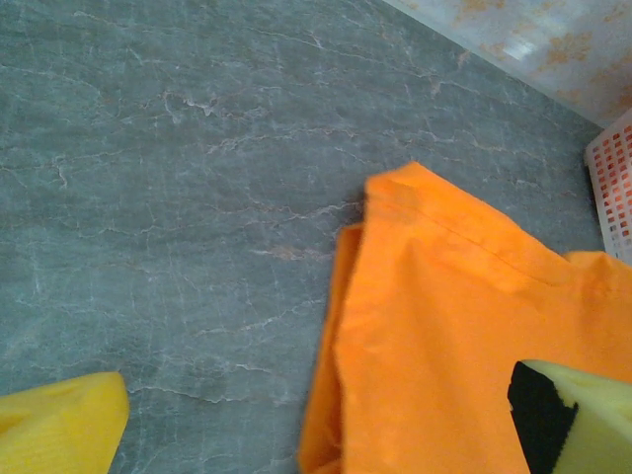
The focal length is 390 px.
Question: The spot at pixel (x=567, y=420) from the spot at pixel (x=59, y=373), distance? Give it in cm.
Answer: about 23.9 cm

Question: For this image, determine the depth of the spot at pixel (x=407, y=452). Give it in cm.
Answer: about 26.5 cm

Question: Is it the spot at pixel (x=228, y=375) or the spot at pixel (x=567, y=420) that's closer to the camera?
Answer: the spot at pixel (x=567, y=420)

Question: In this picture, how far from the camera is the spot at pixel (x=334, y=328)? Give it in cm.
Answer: about 28.5 cm

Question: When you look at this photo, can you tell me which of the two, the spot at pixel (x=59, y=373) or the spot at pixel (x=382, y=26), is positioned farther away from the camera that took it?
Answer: the spot at pixel (x=382, y=26)

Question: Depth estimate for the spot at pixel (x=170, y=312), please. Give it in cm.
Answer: about 24.6 cm

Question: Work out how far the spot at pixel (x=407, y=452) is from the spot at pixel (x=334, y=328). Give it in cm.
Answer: about 9.7 cm

